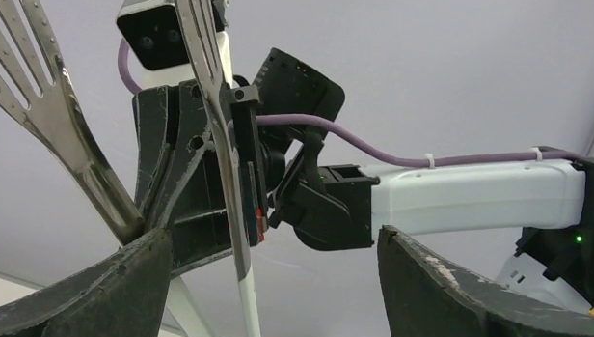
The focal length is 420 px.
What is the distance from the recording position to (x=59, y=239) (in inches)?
28.96

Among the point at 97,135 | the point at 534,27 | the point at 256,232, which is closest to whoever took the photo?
the point at 256,232

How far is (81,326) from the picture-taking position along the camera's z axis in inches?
3.01

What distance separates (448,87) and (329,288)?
0.385 metres

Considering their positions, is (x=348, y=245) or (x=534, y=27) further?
(x=534, y=27)

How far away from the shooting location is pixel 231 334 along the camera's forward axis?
0.749 meters

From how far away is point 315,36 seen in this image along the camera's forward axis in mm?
644

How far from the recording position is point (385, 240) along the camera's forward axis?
13.7 cm

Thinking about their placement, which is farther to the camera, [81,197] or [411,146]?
[81,197]

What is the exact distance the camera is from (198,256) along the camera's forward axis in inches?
8.39

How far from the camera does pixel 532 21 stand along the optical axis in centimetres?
62.7

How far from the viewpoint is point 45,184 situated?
2.362 ft

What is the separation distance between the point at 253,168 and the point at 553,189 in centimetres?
25.9

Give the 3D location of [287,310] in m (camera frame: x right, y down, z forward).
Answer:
(-0.018, 0.255, 0.739)

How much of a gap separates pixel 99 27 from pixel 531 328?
2.459 feet

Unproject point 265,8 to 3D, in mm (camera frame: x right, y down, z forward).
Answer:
(-49, -244, 641)

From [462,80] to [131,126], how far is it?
0.536m

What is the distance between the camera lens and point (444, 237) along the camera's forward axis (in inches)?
27.45

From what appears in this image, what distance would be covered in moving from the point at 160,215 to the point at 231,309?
0.599 m

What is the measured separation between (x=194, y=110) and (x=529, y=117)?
1.939 feet

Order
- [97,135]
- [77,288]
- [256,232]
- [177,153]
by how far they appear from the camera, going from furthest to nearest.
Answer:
[97,135]
[256,232]
[177,153]
[77,288]

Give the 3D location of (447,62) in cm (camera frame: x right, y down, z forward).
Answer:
(22.6, -15.9, 64.2)

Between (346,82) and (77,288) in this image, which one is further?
(346,82)
